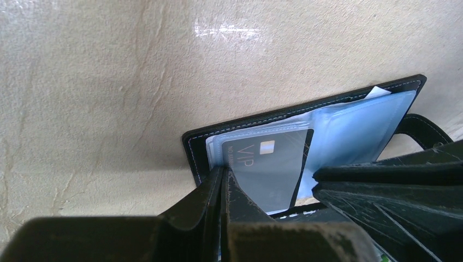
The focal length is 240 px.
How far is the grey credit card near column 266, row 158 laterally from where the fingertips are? right: 2.7 cm
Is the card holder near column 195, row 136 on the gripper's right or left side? left
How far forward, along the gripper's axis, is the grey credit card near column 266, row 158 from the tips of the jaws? approximately 0.6 cm
